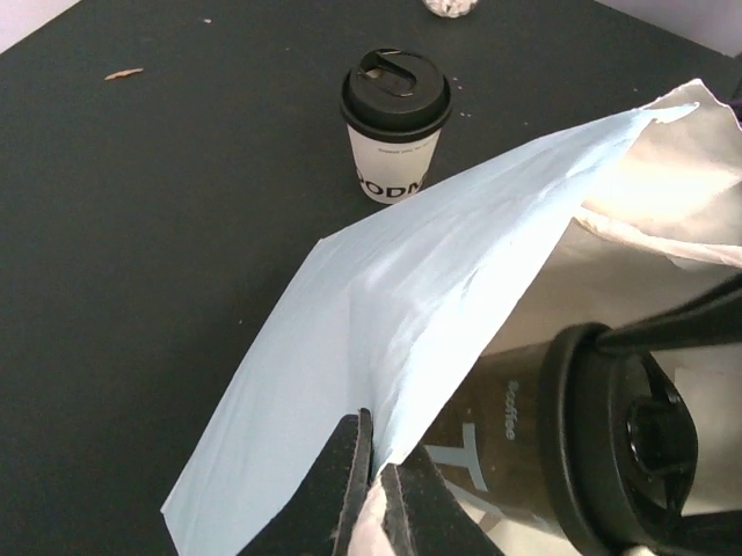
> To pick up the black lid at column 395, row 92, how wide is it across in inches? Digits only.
3.2
